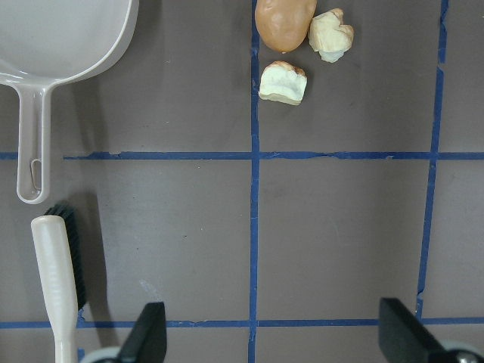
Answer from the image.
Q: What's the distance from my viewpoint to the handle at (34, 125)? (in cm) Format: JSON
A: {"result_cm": 38.4}
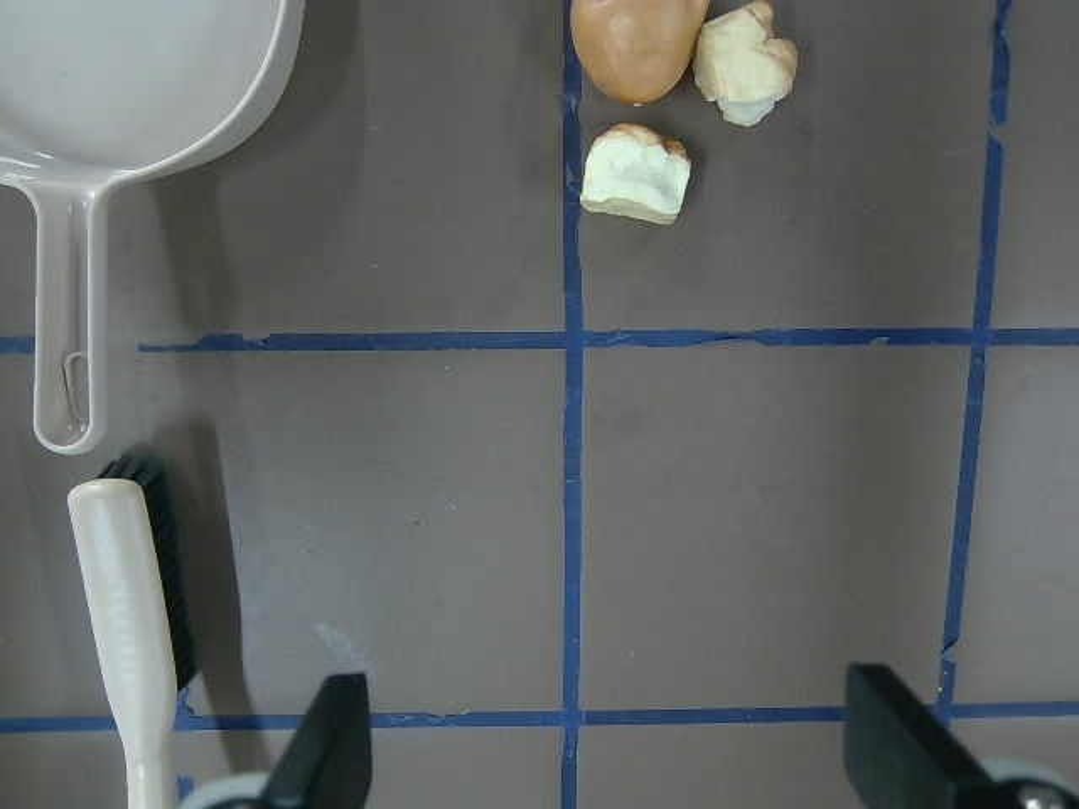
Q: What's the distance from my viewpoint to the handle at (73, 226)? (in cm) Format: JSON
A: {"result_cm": 37.6}
